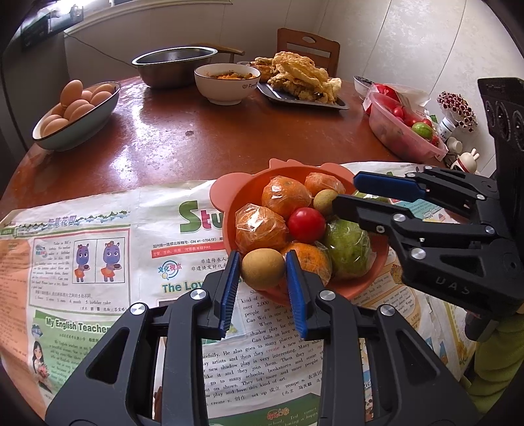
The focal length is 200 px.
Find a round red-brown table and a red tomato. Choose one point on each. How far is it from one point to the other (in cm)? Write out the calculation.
Round red-brown table: at (213, 141), depth ≈ 24.8 cm
Red tomato: at (307, 224), depth ≈ 14.8 cm
Offset in the image plane ≈ 13.9 cm
Depth offset = 24.8 - 14.8 = 10.0 cm
Straight-line distance = √(offset in the image plane² + depth offset²) = √(13.9² + 10.0²) = 17.1 cm
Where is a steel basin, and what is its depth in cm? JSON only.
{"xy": [174, 66], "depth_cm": 27.2}
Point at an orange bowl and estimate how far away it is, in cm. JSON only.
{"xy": [229, 197], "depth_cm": 16.4}
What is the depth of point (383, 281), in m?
0.169
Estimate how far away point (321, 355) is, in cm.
12.3
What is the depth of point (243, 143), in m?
0.255
